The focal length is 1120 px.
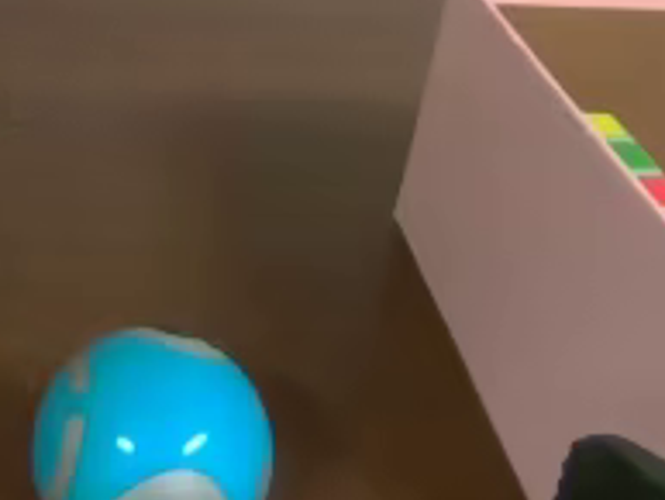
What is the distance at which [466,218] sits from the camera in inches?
15.23

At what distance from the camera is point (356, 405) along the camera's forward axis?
0.362 m

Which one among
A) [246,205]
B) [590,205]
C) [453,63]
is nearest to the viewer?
[590,205]

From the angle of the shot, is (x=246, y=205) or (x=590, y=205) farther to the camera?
(x=246, y=205)

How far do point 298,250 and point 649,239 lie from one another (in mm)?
158

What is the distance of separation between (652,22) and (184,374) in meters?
0.225

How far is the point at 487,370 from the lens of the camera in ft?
1.217

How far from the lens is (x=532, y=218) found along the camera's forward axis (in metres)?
0.342

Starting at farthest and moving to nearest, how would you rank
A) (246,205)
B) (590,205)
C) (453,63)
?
1. (246,205)
2. (453,63)
3. (590,205)

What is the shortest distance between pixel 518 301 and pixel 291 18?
0.269 m

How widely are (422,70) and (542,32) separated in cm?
14.6

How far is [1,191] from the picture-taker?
0.413m

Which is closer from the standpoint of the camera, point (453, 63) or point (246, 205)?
point (453, 63)

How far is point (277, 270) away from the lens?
0.406 metres

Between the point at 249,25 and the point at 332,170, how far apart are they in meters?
0.133

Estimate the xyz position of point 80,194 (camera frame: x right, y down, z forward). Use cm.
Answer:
(-9.5, -2.0, 42.1)

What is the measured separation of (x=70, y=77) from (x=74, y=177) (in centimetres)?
8.2

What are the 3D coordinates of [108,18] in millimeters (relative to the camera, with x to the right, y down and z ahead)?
(-109, -114, 544)

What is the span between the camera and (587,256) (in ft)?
1.029

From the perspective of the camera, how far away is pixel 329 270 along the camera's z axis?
16.21 inches

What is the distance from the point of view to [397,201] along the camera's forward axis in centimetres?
44.6

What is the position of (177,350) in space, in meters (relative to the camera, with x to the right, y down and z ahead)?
(-0.038, 0.025, 0.281)
